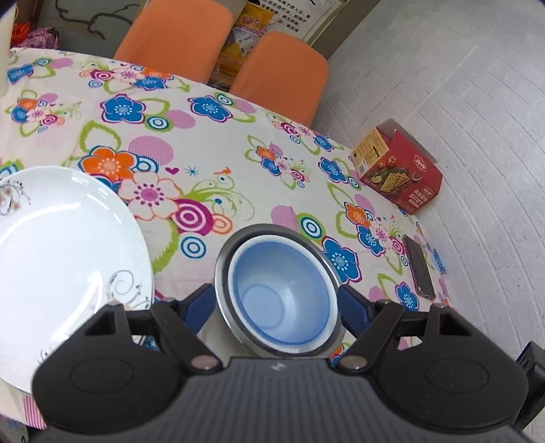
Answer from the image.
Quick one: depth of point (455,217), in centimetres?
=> Its depth is about 58.0 cm.
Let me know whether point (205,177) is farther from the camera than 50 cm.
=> no
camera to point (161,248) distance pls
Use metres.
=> It's about 0.227 m away.
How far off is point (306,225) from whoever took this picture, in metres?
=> The depth is 0.373 m.
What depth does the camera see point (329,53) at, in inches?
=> Roughly 47.4 in from the viewpoint.
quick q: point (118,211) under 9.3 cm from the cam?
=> no
